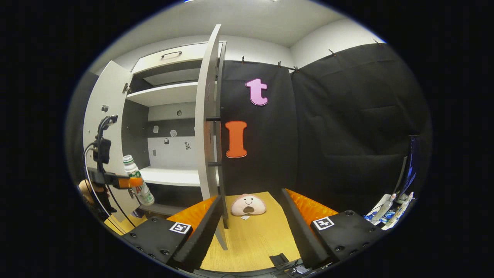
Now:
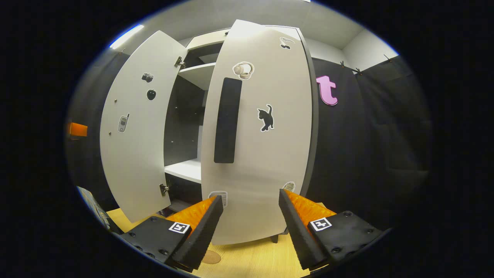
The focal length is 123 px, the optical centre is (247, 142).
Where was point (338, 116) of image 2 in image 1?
[268, 115]
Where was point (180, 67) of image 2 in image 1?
[127, 92]
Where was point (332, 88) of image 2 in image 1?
[262, 89]
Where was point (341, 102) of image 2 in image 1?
[271, 101]
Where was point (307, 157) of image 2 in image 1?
[216, 157]
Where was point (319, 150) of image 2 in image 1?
[251, 146]
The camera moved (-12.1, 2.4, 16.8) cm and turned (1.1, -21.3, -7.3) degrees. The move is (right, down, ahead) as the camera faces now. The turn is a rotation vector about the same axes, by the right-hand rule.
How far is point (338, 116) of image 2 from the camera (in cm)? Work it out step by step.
Same point in image 1: (268, 115)
Lens distortion: too large to triangulate
Estimated depth: about 75.8 cm
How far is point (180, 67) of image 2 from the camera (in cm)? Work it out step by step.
Same point in image 1: (127, 92)
Lens distortion: too large to triangulate
Estimated depth: about 40.5 cm
